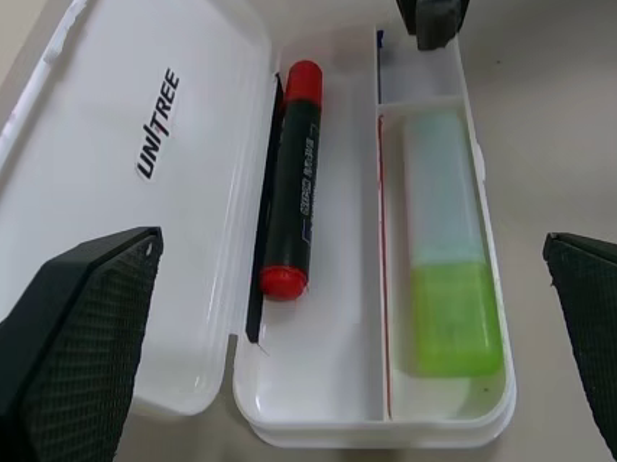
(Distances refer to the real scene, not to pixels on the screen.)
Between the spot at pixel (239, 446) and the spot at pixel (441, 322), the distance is 8.0 cm.
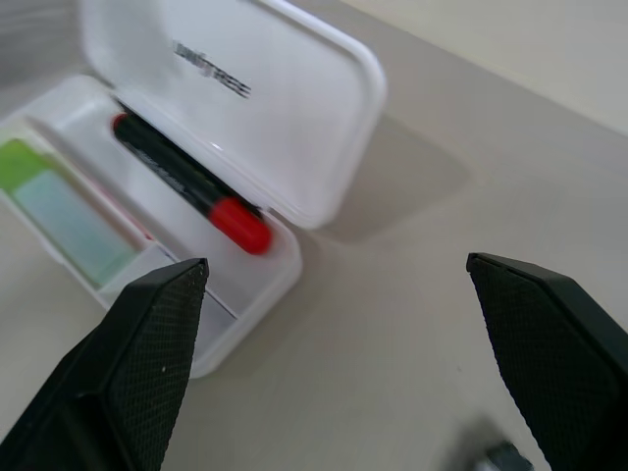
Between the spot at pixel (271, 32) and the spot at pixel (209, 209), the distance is 8.9 cm.
